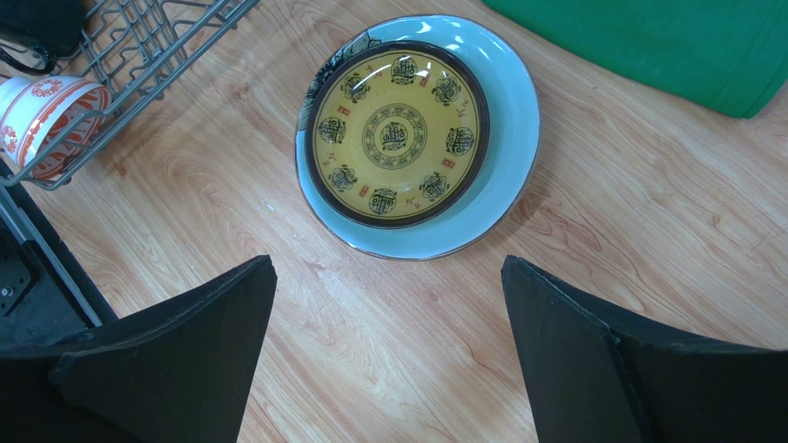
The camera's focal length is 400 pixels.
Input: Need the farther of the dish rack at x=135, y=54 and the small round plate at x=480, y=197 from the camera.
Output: dish rack
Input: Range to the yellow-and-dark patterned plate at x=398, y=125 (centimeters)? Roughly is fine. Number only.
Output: 32
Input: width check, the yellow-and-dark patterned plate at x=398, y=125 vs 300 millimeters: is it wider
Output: no
